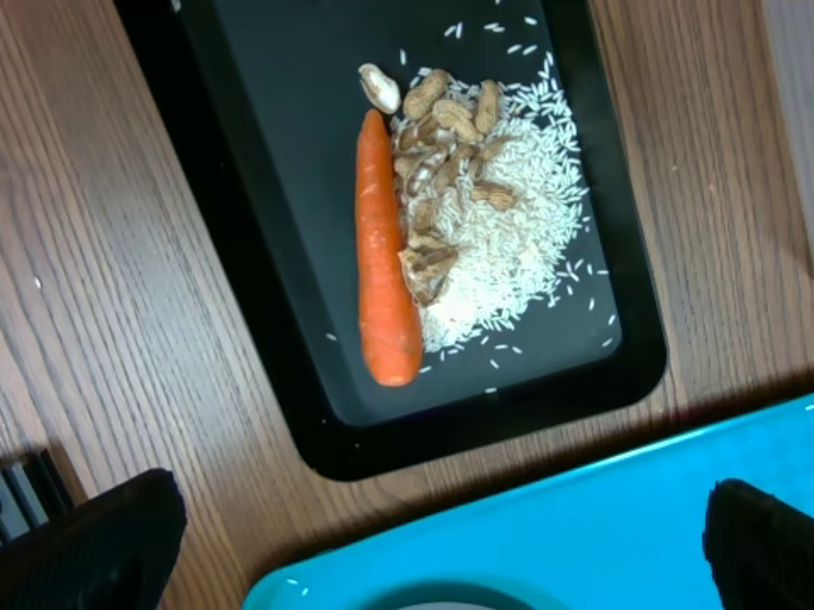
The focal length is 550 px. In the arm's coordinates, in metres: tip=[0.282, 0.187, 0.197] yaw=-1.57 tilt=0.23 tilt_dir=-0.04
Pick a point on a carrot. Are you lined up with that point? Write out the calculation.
Carrot: at (389, 322)
Spot straight below the gripper: (442, 294)
Gap right in the picture ≈ -0.025 m
Gap up in the picture ≈ -0.013 m
Picture right, in the arm's axes = (cos(yaw), sin(yaw)) = (cos(-1.57), sin(-1.57)) = (0.001, -1.000)
Picture up, in the arm's axes = (-sin(yaw), cos(yaw)) = (1.000, 0.001)
Move = gap right · picture right + gap up · picture up = -0.025 · (0.001, -1.000) + (-0.013) · (1.000, 0.001) = (-0.013, 0.025) m
Goal = tip + move = (0.282, 0.187) + (-0.013, 0.025) = (0.269, 0.212) m
Distance to move = √((-0.013)² + 0.025²) = 0.028 m
Lined up (within 0.02 m)? 0.028 ≥ 0.02, so no
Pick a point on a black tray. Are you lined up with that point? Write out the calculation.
Black tray: at (224, 49)
Spot straight below the gripper: (442, 294)
Gap right in the picture ≈ -0.106 m
Gap up in the picture ≈ 0.116 m
Picture right, in the arm's axes = (cos(yaw), sin(yaw)) = (cos(-1.57), sin(-1.57)) = (0.001, -1.000)
Picture up, in the arm's axes = (-sin(yaw), cos(yaw)) = (1.000, 0.001)
Move = gap right · picture right + gap up · picture up = -0.106 · (0.001, -1.000) + 0.116 · (1.000, 0.001) = (0.116, 0.106) m
Goal = tip + move = (0.282, 0.187) + (0.116, 0.106) = (0.398, 0.293) m
Distance to move = √(0.116² + 0.106²) = 0.157 m
Lined up (within 0.02 m)? 0.157 ≥ 0.02, so no
